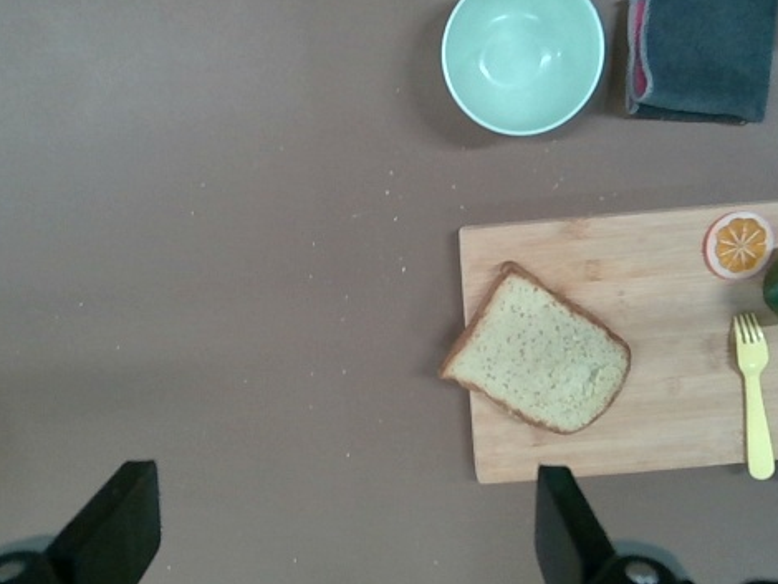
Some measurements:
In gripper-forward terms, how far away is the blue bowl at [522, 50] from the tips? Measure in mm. 366 millimetres
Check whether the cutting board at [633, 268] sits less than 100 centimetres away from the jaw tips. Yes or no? Yes
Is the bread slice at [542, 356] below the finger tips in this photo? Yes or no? No
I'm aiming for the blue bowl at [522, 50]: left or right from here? Right
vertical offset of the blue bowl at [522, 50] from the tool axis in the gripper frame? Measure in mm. Up by 175 millimetres
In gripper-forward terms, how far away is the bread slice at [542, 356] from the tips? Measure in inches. 14.6 inches
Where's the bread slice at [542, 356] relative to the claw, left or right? Right
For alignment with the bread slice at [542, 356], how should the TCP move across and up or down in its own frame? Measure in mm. Right by 137 millimetres, down by 76 millimetres
